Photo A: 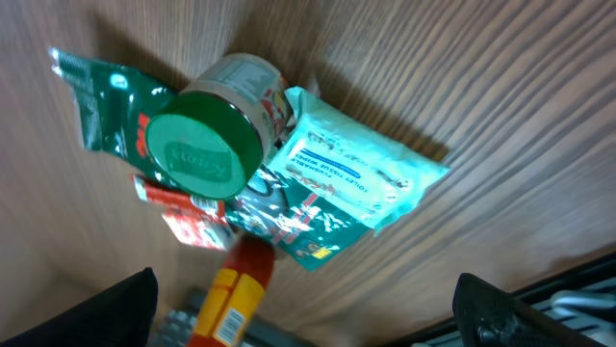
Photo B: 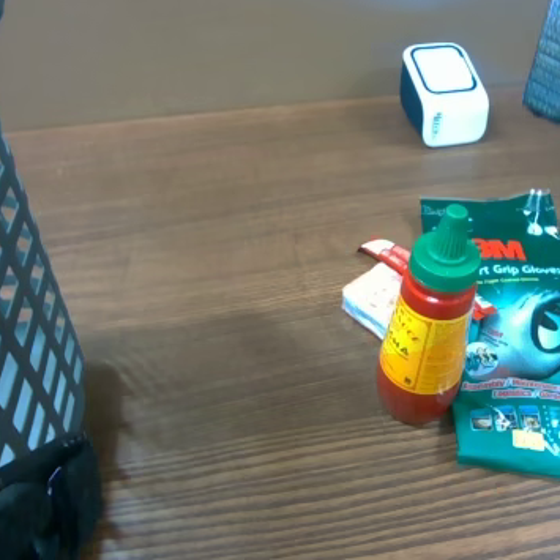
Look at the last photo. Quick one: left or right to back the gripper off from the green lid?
left
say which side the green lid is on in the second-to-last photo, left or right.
left
